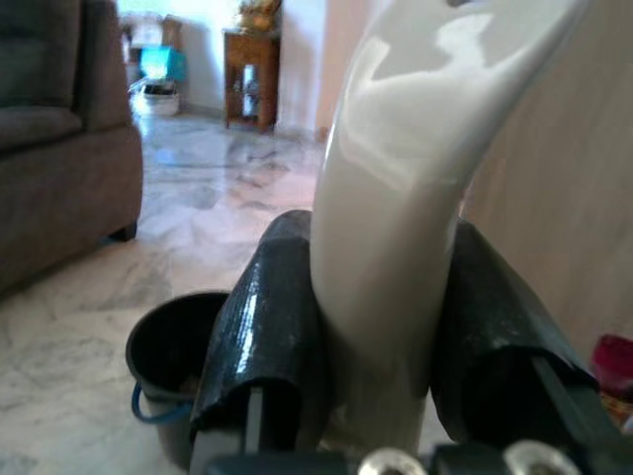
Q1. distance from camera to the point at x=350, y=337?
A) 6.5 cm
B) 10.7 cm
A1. A

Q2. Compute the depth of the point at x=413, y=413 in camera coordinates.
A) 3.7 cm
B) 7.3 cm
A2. B

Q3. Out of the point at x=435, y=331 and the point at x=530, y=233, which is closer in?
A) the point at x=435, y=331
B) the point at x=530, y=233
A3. A

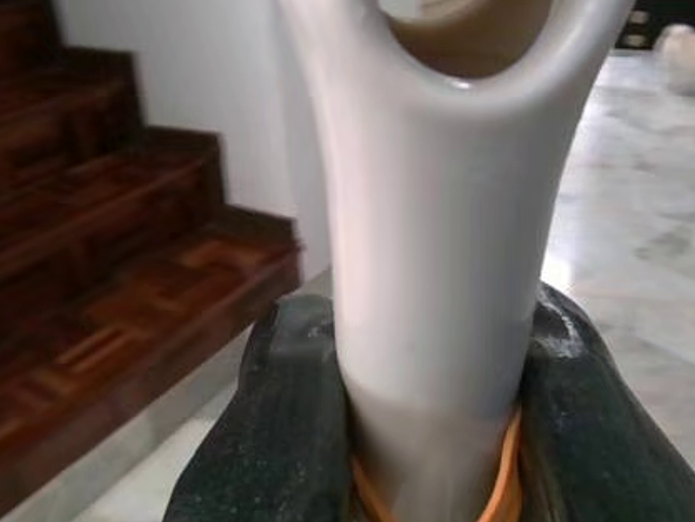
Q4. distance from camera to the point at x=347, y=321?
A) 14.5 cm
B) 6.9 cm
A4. B

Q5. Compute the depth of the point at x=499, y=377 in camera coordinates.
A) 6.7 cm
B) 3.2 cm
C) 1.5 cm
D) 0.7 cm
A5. A

